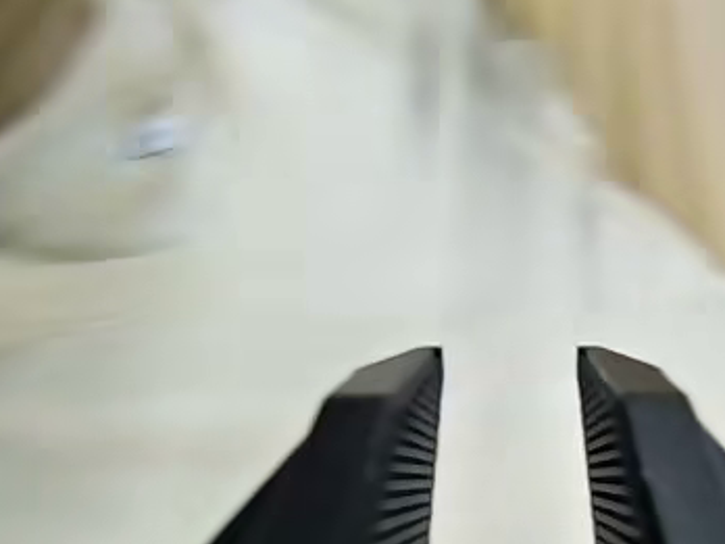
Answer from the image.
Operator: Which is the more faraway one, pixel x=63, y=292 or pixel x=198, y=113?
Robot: Pixel x=198, y=113.
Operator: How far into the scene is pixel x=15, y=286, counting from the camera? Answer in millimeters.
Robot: 209 millimeters.
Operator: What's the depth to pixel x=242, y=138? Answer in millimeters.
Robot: 277 millimeters.
